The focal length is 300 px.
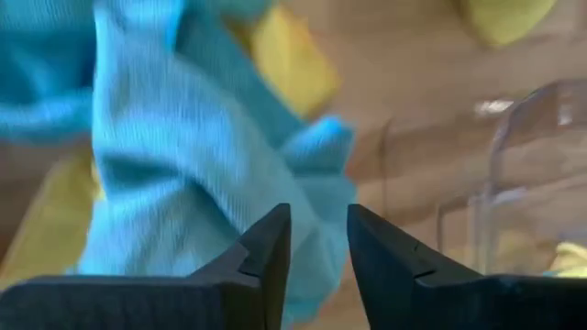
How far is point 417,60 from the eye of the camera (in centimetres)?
21.7

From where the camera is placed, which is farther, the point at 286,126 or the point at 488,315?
the point at 286,126

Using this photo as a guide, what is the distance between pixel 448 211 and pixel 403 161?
2.61 inches

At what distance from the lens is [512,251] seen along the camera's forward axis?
0.919 ft

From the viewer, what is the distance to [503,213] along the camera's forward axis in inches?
10.54

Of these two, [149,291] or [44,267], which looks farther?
[44,267]

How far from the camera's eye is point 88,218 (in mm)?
170

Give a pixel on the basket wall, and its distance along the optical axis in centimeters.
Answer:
(514, 174), 26.1 centimeters

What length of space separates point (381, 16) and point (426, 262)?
0.624 feet

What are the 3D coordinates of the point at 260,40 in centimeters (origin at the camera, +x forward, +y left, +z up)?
(17.3, 2.1, 7.4)

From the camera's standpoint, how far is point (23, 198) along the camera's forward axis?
177mm

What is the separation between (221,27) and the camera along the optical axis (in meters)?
0.160

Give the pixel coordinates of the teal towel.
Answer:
(183,183)

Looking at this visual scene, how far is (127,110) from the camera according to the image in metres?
0.132

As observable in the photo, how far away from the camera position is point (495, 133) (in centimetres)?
24.7

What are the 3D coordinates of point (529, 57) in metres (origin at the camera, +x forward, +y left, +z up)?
(0.240, -0.191, 0.090)

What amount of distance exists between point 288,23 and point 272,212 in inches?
5.23

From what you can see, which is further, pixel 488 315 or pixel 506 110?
pixel 506 110

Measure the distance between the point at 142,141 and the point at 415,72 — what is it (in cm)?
18.9
